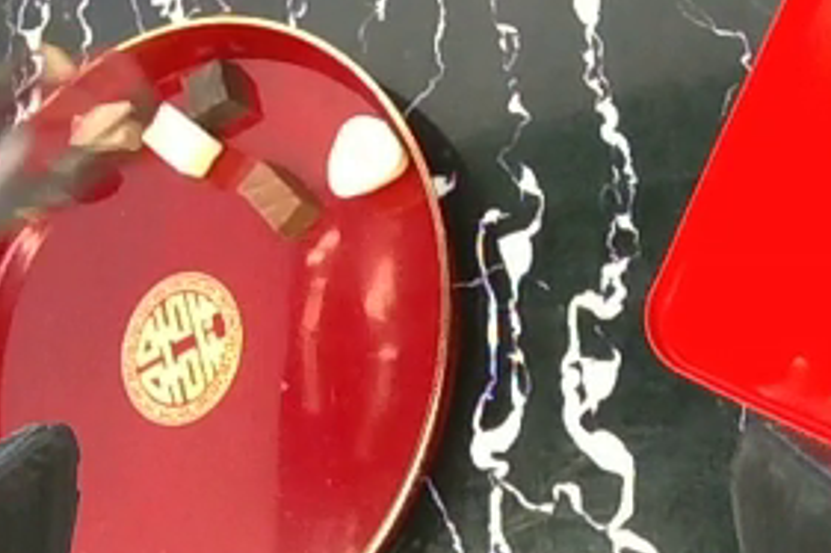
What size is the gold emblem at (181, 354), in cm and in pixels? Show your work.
True size ~ 7.0 cm
Edge pixels: (181, 273), (181, 424)
Size in pixels = 424 - 273 = 151 px
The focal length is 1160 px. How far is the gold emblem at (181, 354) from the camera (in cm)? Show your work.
Distance from the camera = focal length * true size / size in pixels = 1160 * 7.0 / 151 = 53.8 cm
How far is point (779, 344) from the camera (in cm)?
39.7
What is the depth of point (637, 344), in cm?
42.6
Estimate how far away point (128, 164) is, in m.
0.573
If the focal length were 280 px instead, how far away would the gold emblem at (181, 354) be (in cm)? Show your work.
Distance from the camera = focal length * true size / size in pixels = 280 * 7.0 / 151 = 13.0 cm
